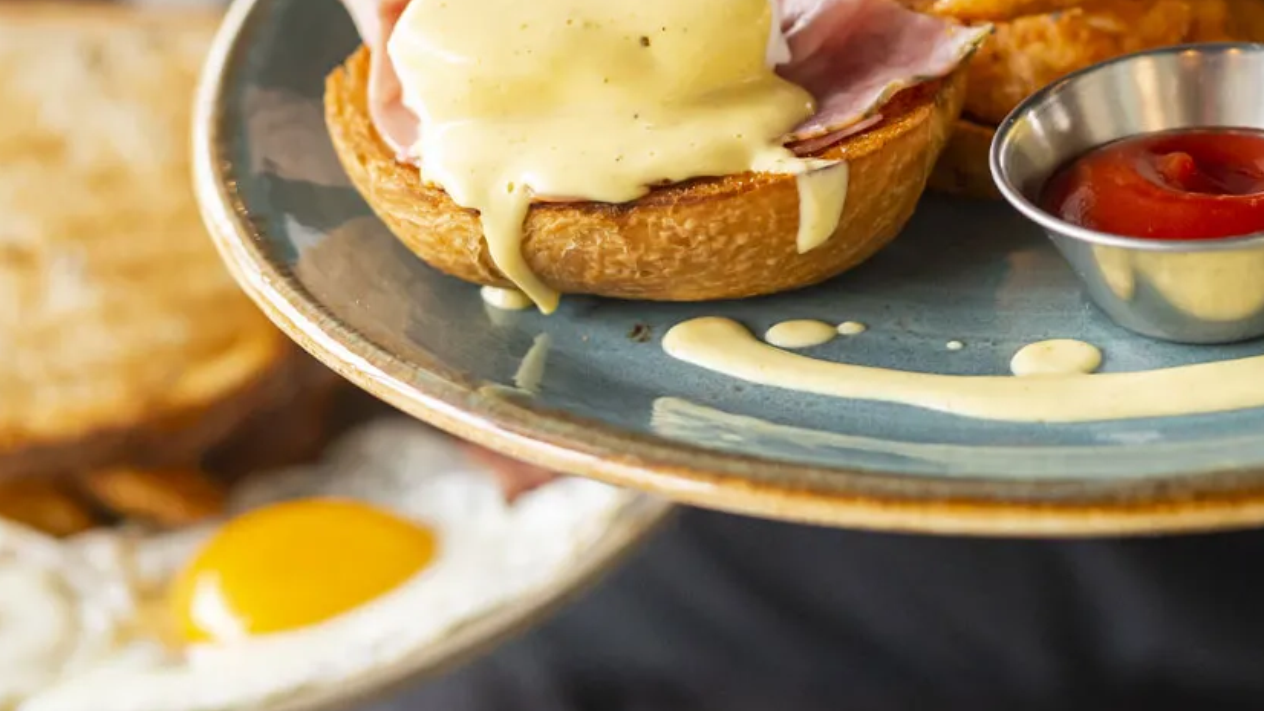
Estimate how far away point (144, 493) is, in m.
0.656
